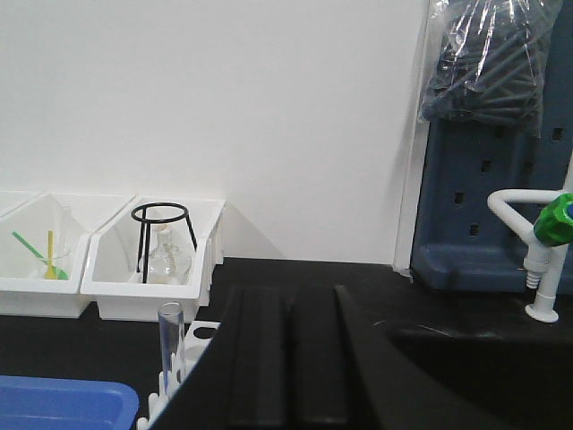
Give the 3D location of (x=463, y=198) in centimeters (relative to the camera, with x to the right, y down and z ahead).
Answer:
(30.1, -0.6, 74.4)

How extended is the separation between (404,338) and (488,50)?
0.419 m

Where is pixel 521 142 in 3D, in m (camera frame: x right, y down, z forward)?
(0.380, -0.095, 0.710)

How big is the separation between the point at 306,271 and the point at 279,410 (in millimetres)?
711

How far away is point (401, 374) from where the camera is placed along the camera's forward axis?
7.6 cm

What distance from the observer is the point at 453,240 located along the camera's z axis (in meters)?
0.769

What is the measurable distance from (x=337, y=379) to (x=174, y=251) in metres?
0.627

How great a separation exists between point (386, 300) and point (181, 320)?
43.6 centimetres

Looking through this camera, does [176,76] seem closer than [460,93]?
No

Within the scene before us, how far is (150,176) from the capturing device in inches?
30.37

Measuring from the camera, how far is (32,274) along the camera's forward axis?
706mm

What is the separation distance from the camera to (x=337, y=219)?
31.17 inches

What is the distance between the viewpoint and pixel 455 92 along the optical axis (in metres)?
0.624

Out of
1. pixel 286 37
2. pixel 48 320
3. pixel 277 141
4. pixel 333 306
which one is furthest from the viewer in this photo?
pixel 277 141

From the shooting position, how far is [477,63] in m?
0.622

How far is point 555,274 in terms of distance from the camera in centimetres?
63.8

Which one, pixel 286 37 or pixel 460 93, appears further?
pixel 286 37

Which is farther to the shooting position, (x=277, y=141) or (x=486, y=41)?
(x=277, y=141)

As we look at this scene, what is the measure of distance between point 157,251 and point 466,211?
1.674ft

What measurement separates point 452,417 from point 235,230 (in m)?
0.746

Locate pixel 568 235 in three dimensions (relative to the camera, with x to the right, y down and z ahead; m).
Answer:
(0.267, 0.031, 0.417)

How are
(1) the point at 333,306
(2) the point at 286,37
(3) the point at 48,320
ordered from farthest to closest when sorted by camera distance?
(2) the point at 286,37 → (3) the point at 48,320 → (1) the point at 333,306

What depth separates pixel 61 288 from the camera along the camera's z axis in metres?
0.578
